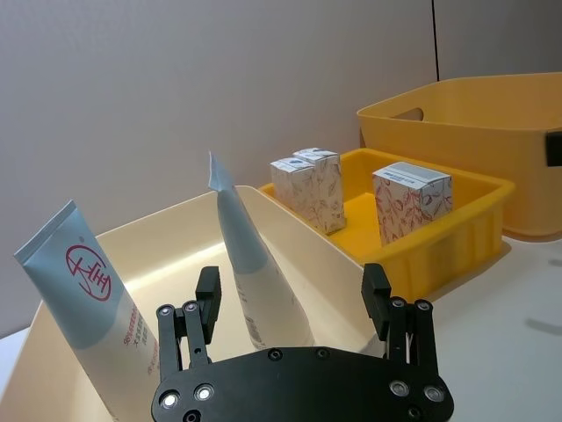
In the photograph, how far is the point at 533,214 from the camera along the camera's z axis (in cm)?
32.4

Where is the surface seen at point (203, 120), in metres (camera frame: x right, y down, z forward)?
(-0.100, -0.119, 0.449)

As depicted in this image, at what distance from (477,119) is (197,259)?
0.485 metres

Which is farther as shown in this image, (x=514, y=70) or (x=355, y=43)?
(x=514, y=70)

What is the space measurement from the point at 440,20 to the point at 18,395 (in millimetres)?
680

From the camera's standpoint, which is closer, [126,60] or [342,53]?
[126,60]

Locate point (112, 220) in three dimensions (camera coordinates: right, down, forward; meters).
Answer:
(-0.216, 0.010, 0.443)

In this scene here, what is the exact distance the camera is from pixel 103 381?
0.201m

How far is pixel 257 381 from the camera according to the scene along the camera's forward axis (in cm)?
11.6

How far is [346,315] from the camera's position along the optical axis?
30.0 cm

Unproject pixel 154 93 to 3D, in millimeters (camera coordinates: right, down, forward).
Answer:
(-153, -145, 419)

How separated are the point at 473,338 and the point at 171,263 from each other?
1.195 feet

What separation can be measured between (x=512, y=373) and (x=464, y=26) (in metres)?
0.545

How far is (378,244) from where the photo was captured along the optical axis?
402mm

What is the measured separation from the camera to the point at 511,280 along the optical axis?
0.304 metres

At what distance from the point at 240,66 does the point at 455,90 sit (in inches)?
14.09

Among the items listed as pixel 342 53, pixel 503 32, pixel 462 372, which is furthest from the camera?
pixel 503 32

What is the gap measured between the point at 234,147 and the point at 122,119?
144 mm

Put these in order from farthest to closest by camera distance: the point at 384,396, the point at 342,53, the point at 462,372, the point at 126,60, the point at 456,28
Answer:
the point at 456,28 > the point at 342,53 > the point at 126,60 > the point at 462,372 > the point at 384,396

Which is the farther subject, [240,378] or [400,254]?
[400,254]

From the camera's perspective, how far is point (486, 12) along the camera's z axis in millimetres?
566

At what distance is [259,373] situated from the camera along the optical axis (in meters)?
0.118

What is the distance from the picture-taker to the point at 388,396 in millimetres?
109
